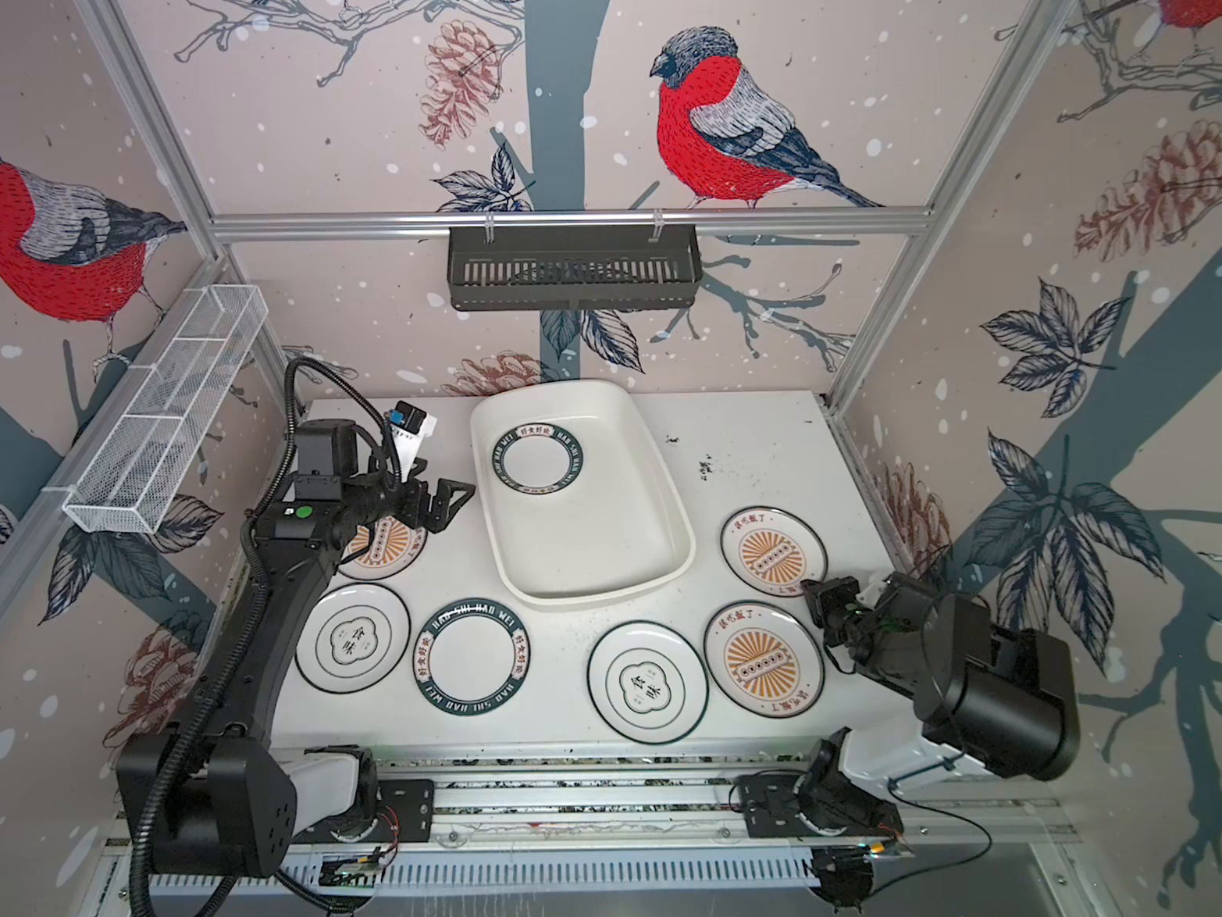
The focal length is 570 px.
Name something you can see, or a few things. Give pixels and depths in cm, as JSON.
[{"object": "green ring plate", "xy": [472, 657], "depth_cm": 88.2}, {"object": "white wire mesh shelf", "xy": [130, 487], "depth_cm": 70.9}, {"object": "horizontal aluminium frame bar", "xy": [218, 220], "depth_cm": 94.2}]
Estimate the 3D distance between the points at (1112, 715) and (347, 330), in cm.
127.7
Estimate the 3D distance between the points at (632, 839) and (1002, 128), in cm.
111.5
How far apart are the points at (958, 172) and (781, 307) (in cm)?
32.4
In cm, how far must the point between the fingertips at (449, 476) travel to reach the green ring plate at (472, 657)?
30.0
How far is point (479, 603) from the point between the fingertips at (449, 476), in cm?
25.7
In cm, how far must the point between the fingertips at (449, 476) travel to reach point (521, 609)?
27.3
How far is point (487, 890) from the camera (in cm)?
69.6
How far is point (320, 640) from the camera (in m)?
0.900
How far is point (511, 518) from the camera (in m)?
1.049
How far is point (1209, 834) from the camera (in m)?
0.576
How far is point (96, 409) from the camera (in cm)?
72.3
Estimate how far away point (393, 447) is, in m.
0.660
